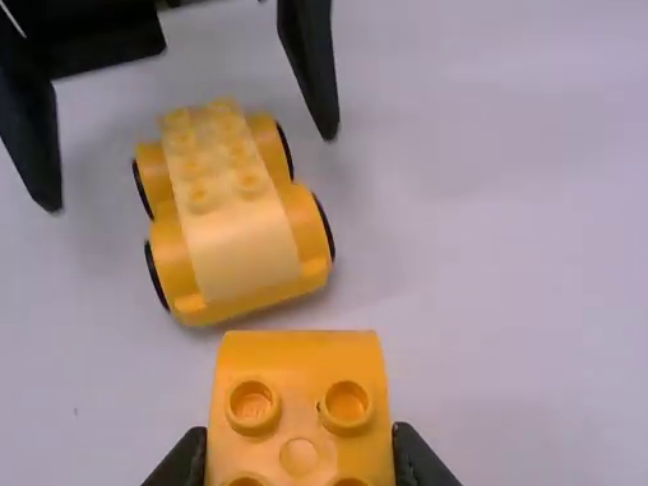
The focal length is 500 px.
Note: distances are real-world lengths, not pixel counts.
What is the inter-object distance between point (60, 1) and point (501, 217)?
18.4cm

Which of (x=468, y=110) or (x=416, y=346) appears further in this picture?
(x=468, y=110)

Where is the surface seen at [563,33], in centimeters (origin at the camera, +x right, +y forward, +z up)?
(13.4, 29.2, 11.7)

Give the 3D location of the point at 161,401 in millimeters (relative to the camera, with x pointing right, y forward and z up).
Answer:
(-51, 152, -50)

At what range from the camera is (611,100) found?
0.246m

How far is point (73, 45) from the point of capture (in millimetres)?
194

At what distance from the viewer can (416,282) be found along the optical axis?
0.179 metres

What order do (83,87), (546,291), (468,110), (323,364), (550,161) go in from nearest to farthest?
(323,364) → (546,291) → (550,161) → (468,110) → (83,87)

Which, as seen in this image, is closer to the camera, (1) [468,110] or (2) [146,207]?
(2) [146,207]

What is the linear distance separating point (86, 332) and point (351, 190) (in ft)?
0.385

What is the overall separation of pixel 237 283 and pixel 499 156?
135mm

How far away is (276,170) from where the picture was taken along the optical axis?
192 mm

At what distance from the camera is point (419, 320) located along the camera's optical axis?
167 mm

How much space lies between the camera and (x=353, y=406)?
0.284 ft

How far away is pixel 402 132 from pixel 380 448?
18.1 cm

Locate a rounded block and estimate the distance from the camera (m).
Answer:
(297, 458), 0.080 m

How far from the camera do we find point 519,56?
0.278 meters

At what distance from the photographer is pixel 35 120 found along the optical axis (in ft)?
0.526
